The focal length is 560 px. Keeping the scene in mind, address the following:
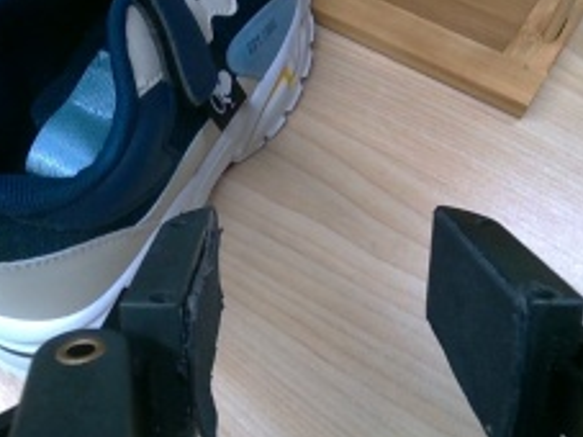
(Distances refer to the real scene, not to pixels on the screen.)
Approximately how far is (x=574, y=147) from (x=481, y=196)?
0.05 metres

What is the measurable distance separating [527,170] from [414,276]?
66 millimetres

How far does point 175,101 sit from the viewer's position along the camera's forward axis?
17.1cm

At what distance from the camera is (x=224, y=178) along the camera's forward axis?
240 millimetres

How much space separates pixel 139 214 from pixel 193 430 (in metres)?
0.11

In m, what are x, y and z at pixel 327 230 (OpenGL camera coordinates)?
(0.014, -0.005, -0.227)

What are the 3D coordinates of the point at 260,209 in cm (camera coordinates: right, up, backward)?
(-1.3, 0.4, -23.3)

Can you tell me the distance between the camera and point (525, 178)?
9.04 inches

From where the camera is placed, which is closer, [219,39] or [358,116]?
[219,39]

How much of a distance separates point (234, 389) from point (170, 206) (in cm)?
7.1

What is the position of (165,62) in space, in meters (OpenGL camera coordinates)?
(-0.038, 0.047, -0.166)

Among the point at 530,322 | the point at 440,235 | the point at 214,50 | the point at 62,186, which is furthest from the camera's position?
the point at 214,50

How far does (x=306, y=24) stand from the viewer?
250 mm

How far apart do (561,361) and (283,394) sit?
142mm

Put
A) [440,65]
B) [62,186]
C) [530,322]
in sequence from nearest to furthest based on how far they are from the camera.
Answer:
[530,322], [62,186], [440,65]

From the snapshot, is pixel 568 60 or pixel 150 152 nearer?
pixel 150 152

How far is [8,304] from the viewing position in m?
0.17

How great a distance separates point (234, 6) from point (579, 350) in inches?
6.94

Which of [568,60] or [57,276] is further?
[568,60]

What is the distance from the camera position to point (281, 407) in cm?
20.1

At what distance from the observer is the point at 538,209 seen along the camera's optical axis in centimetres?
22.4

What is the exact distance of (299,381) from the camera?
204 millimetres

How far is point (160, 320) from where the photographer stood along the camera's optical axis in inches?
2.86
